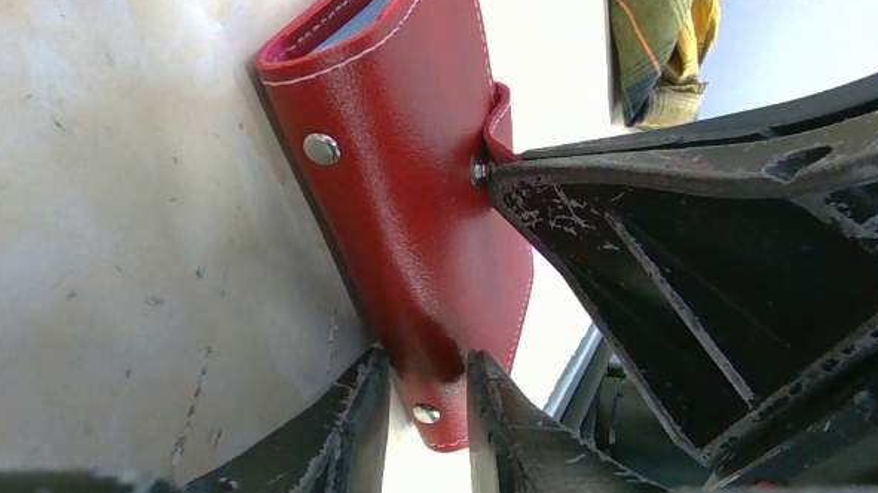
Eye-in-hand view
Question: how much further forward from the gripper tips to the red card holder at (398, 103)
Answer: Approx. 0.9 in.

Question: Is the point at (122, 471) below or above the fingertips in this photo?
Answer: Below.

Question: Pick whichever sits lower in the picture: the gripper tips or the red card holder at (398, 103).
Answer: The gripper tips.

